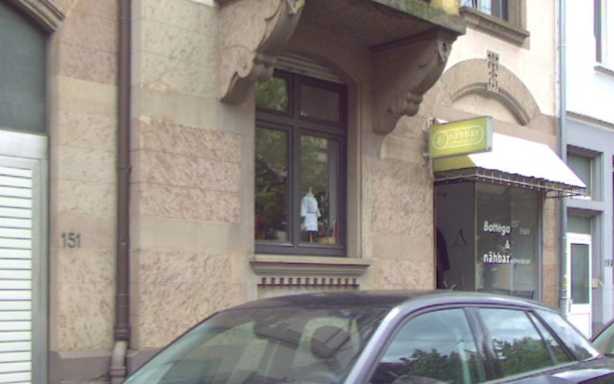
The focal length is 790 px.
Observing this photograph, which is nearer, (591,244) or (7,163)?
(7,163)

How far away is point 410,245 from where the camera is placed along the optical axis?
32.3 ft

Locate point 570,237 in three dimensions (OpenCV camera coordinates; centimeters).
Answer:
(437, 76, 1377)

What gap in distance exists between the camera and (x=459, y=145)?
9.87 m

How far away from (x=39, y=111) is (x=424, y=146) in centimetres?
503

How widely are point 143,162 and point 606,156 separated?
9897 mm

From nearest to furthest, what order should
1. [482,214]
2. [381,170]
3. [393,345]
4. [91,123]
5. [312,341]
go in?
[393,345], [312,341], [91,123], [381,170], [482,214]

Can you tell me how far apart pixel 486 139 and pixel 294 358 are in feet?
18.5

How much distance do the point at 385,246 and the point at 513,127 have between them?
383 centimetres

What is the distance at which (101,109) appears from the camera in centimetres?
713

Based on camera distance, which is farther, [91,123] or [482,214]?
[482,214]

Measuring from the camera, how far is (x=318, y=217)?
9265 mm

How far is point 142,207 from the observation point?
7.06 m

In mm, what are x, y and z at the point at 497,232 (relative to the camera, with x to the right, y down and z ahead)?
(3129, 665, 13536)

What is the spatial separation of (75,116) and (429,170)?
489 cm

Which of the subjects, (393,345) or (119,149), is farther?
(119,149)

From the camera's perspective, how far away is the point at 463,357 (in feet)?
12.5

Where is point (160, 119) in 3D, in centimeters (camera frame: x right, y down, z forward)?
(-135, -63, 728)

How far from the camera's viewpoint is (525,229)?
506 inches

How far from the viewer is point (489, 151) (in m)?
10.9

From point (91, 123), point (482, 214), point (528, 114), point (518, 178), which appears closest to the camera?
point (91, 123)

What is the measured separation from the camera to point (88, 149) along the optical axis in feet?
22.8

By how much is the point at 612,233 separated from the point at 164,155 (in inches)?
385
